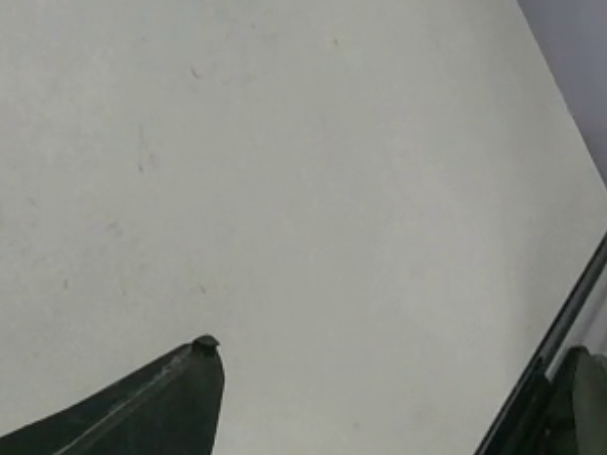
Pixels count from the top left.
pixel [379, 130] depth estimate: 21.0 in
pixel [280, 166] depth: 18.7 in
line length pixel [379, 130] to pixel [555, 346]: 9.5 in
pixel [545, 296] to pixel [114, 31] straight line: 15.2 in
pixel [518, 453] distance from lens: 22.0 in
